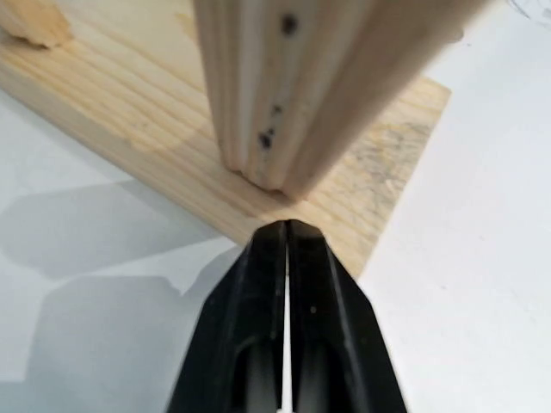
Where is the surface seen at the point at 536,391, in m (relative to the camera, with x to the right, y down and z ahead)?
(0.099, 0.067, 0.098)

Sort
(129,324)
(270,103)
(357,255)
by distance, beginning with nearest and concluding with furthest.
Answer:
1. (270,103)
2. (129,324)
3. (357,255)

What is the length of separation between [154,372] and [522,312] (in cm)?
15.0

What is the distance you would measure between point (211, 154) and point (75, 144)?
66mm

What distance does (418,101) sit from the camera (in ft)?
0.51

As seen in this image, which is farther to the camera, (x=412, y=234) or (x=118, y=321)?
(x=412, y=234)

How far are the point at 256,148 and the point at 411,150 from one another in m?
0.09

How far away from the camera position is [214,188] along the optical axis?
11.7 centimetres

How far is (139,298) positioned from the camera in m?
0.10

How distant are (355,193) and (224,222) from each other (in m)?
0.06

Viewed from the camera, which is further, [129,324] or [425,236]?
[425,236]

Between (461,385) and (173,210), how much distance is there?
133mm

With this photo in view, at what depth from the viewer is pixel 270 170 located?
101 mm

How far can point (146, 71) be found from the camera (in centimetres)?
13.3

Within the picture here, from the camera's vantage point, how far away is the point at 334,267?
0.231 feet

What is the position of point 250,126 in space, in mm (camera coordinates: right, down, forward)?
(-9, -29, 83)

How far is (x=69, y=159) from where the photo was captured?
0.12 metres

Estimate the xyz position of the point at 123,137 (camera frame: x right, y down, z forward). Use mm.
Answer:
(-70, -36, 117)

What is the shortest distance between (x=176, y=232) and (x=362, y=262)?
81mm

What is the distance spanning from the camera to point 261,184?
0.371 feet

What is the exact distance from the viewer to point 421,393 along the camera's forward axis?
9.3 centimetres

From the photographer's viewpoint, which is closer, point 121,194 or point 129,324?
point 129,324

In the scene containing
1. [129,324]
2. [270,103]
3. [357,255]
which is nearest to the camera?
[270,103]
